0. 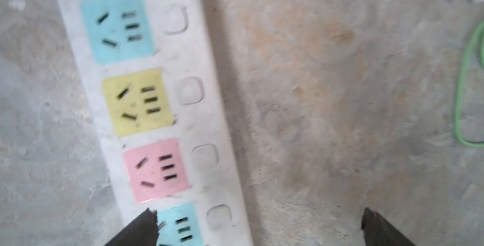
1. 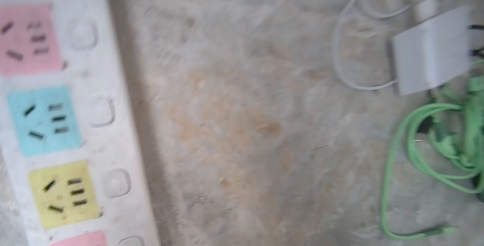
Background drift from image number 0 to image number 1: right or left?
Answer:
left
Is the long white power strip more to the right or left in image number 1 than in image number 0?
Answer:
left
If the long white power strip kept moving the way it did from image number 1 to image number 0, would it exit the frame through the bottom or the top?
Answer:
the top
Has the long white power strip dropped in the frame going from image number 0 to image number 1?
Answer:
yes
